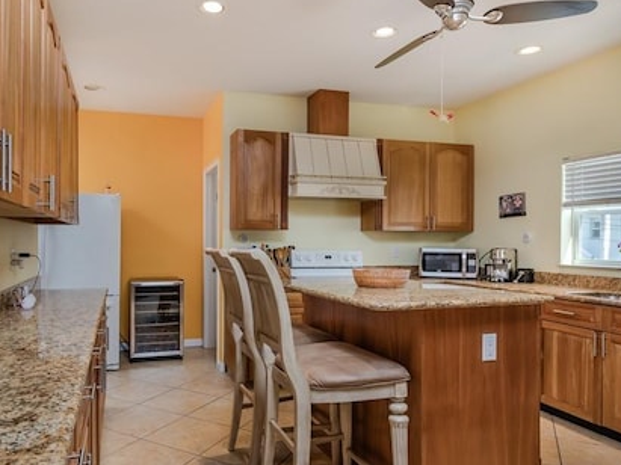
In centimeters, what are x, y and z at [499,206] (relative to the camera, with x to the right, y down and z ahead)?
(178, -24, 479)

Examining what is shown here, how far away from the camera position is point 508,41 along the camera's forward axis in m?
3.64

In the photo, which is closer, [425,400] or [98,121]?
[425,400]

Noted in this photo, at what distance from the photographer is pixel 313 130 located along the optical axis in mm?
4544

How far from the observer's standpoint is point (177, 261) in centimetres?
529

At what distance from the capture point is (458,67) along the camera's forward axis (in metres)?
4.11

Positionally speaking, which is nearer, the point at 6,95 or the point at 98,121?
the point at 6,95

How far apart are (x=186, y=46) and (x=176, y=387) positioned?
2686mm

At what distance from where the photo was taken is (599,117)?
392 centimetres

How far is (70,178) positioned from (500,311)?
8.41 ft

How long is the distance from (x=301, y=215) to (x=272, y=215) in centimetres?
49

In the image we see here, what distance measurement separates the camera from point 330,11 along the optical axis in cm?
302

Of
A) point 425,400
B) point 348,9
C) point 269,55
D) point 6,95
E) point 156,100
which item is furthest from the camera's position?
point 156,100

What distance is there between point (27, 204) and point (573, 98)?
13.5ft

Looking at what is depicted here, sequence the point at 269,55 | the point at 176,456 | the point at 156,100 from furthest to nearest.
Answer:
the point at 156,100, the point at 269,55, the point at 176,456

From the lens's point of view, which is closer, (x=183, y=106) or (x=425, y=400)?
(x=425, y=400)

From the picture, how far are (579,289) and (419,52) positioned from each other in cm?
217

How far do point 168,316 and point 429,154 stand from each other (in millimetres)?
3115

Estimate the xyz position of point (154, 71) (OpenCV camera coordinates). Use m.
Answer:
(-1.30, -1.33, 3.88)

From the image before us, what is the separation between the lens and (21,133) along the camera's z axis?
142 centimetres

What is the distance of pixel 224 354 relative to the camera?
14.0 feet

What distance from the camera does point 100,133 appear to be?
16.3 ft

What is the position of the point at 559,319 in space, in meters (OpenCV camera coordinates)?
(1.70, 0.61, 3.46)
